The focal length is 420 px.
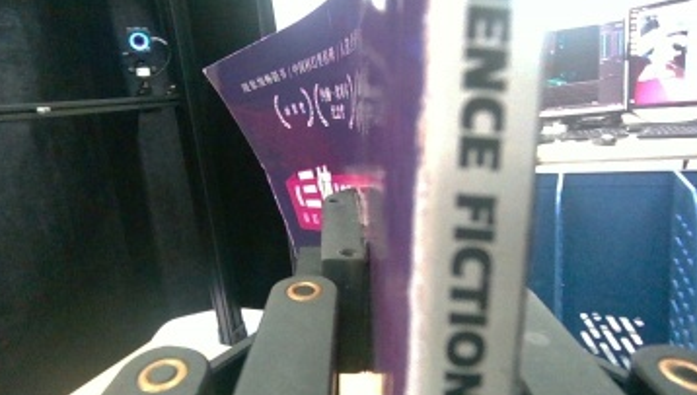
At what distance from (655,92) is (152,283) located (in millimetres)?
2063

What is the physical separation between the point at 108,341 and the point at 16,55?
92.7 centimetres

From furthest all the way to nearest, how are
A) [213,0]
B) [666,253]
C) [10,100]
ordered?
1. [213,0]
2. [10,100]
3. [666,253]

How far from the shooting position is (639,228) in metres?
0.366

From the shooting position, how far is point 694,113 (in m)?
1.626

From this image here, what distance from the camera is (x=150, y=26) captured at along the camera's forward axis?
1483mm

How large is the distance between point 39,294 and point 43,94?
1.907ft

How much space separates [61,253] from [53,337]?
25.3 centimetres

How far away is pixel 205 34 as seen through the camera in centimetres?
152.1

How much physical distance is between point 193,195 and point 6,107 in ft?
2.195

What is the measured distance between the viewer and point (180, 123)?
1576 millimetres

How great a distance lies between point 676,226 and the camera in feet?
1.106

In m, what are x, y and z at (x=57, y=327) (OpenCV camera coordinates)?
(-0.881, 0.395, 1.254)

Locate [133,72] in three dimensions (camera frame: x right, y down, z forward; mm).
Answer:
(-735, -426, 1425)

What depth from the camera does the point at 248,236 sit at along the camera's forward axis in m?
1.663

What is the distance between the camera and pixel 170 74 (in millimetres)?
1520

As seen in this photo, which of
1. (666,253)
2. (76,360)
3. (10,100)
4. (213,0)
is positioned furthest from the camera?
(213,0)

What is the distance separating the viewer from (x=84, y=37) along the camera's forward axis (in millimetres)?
1297

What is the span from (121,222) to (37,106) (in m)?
0.464

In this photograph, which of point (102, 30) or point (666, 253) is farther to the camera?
point (102, 30)

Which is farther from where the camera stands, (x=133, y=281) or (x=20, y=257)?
(x=133, y=281)

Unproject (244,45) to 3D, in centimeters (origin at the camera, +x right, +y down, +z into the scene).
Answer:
(-36.6, -53.5, 148.0)

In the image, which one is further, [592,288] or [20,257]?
[20,257]
